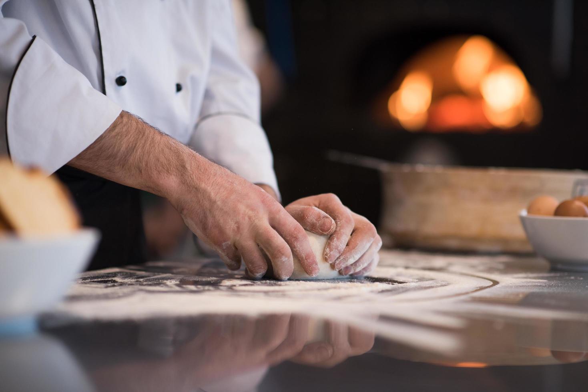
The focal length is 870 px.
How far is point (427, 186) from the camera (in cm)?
141.4
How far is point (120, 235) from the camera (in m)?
1.159
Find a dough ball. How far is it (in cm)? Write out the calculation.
Pixel: (320, 259)
Edge pixels: (301, 279), (328, 235)
Size in pixels = sqrt((328 - 301)^2 + (279 - 235)^2) = 52 px
True size ≈ 5.8 cm
Depth = focal length * true size / size in pixels = 870 * 5.8 / 52 = 97.0 cm
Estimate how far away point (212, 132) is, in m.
1.252
